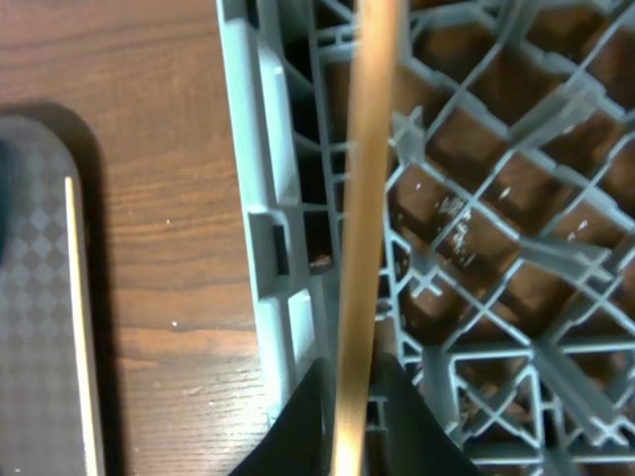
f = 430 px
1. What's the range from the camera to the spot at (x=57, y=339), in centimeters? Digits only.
28.2
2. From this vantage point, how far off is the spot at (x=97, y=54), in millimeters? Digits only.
270
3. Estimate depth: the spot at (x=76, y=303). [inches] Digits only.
10.7
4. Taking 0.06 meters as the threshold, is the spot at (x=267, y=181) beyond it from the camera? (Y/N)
Y
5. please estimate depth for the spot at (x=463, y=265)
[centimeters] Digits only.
21.8
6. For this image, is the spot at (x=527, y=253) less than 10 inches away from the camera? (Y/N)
Y
